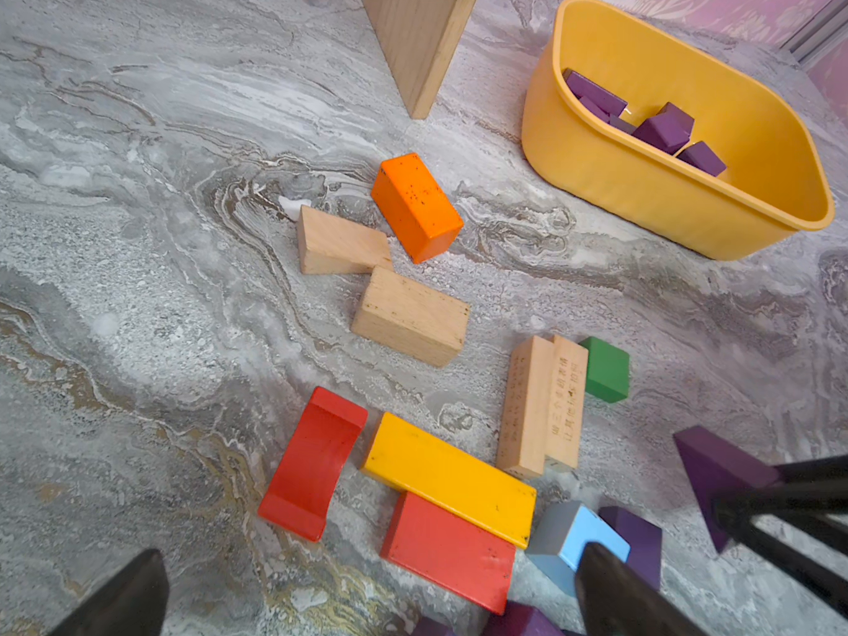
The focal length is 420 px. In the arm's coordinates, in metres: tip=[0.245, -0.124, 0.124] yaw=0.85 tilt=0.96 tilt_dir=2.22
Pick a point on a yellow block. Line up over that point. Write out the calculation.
Yellow block: at (413, 462)
Spot straight below the gripper: (305, 556)
Offset right in the picture ≈ 0.048 m
Offset up in the picture ≈ 0.039 m
Picture right, in the arm's axes = (cos(yaw), sin(yaw)) = (cos(0.85), sin(0.85)) = (0.660, 0.751)
Picture up, in the arm's axes = (-sin(yaw), cos(yaw)) = (-0.751, 0.660)
Move = offset right * picture right + offset up * picture up = 0.048 * (0.660, 0.751) + 0.039 * (-0.751, 0.660) = (0.002, 0.062) m
New position = tip + move = (0.245, -0.124) + (0.002, 0.062) = (0.247, -0.062) m
Length of the move = sqrt(0.002^2 + 0.062^2) = 0.062 m
Already lined up (within 0.02 m)? 0.062 >= 0.02, so no
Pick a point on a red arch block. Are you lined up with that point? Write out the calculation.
Red arch block: at (330, 423)
Spot straight below the gripper: (305, 556)
Offset right in the picture ≈ 0.004 m
Offset up in the picture ≈ 0.053 m
Picture right, in the arm's axes = (cos(yaw), sin(yaw)) = (cos(0.85), sin(0.85)) = (0.660, 0.751)
Picture up, in the arm's axes = (-sin(yaw), cos(yaw)) = (-0.751, 0.660)
Move = offset right * picture right + offset up * picture up = 0.004 * (0.660, 0.751) + 0.053 * (-0.751, 0.660) = (-0.037, 0.038) m
New position = tip + move = (0.245, -0.124) + (-0.037, 0.038) = (0.208, -0.086) m
Length of the move = sqrt((-0.037)^2 + 0.038^2) = 0.053 m
Lined up (within 0.02 m)? 0.053 >= 0.02, so no
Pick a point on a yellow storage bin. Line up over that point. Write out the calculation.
Yellow storage bin: at (727, 214)
Spot straight below the gripper: (305, 556)
Offset right in the picture ≈ 0.289 m
Offset up in the picture ≈ 0.212 m
Picture right, in the arm's axes = (cos(yaw), sin(yaw)) = (cos(0.85), sin(0.85)) = (0.660, 0.751)
Picture up, in the arm's axes = (-sin(yaw), cos(yaw)) = (-0.751, 0.660)
Move = offset right * picture right + offset up * picture up = 0.289 * (0.660, 0.751) + 0.212 * (-0.751, 0.660) = (0.032, 0.357) m
New position = tip + move = (0.245, -0.124) + (0.032, 0.357) = (0.277, 0.233) m
Length of the move = sqrt(0.032^2 + 0.357^2) = 0.358 m
Already lined up (within 0.02 m)? 0.358 >= 0.02, so no
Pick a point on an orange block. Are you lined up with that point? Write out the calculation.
Orange block: at (422, 216)
Spot straight below the gripper: (305, 556)
Offset right in the picture ≈ 0.054 m
Offset up in the picture ≈ 0.175 m
Picture right, in the arm's axes = (cos(yaw), sin(yaw)) = (cos(0.85), sin(0.85)) = (0.660, 0.751)
Picture up, in the arm's axes = (-sin(yaw), cos(yaw)) = (-0.751, 0.660)
Move = offset right * picture right + offset up * picture up = 0.054 * (0.660, 0.751) + 0.175 * (-0.751, 0.660) = (-0.096, 0.156) m
New position = tip + move = (0.245, -0.124) + (-0.096, 0.156) = (0.149, 0.032) m
Length of the move = sqrt((-0.096)^2 + 0.156^2) = 0.183 m
Lined up (within 0.02 m)? 0.183 >= 0.02, so no
